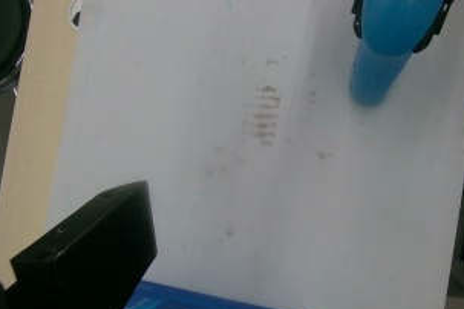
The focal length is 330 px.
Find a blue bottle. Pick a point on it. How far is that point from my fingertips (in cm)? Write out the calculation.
Where the fingertips would meet: at (301, 205), depth: about 11.4 cm
Blue bottle: at (397, 20), depth: about 22.8 cm
Forward = object depth - fingertip depth = 22.8 - 11.4 = 11.4 cm
Right of the fingertips: about 7.6 cm
Down from the fingertips: about -12.0 cm
Straight-line distance = sqrt(forward^2 + right^2 + down^2) = sqrt(11.4^2 + 7.6^2 + (-12.0)^2) = 18.2 cm
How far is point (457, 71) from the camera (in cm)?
38.2
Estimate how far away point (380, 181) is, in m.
0.39
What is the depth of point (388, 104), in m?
0.39
